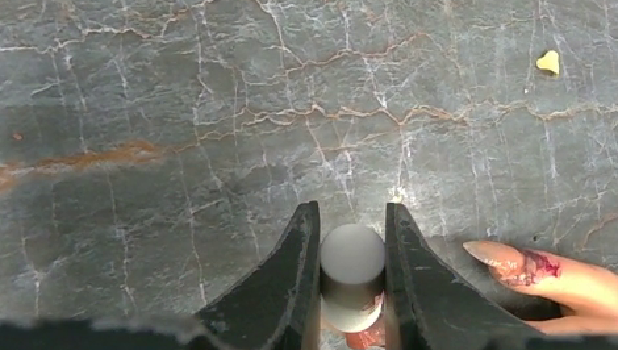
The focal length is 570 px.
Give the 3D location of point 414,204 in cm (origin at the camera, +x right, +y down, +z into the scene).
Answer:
(3.7, 1.0, 19.7)

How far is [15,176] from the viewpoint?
142mm

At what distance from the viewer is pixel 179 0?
0.158m

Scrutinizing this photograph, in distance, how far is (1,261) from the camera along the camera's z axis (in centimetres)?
14.2

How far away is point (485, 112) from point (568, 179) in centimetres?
5.6

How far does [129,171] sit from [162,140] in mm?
12

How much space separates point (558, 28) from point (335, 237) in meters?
0.169

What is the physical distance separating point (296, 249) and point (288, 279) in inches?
0.57

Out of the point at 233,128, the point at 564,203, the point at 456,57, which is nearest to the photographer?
the point at 233,128

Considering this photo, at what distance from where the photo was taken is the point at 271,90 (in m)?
0.171

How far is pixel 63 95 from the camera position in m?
0.146

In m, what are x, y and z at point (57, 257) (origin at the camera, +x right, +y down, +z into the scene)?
(-0.061, 0.020, 0.147)

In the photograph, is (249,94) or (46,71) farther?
(249,94)

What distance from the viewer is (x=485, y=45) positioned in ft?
0.692

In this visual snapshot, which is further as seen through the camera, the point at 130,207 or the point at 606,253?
the point at 606,253

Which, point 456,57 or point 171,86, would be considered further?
point 456,57

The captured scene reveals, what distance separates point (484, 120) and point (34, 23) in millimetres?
151

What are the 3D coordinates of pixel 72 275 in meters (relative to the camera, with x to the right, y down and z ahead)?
(-0.058, 0.025, 0.149)

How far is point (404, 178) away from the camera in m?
0.194

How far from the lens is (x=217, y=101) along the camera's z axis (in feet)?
0.537

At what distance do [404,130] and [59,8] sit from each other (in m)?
0.110

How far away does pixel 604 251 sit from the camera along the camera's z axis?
246 millimetres

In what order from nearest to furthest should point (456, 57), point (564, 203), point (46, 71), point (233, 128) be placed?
point (46, 71), point (233, 128), point (456, 57), point (564, 203)
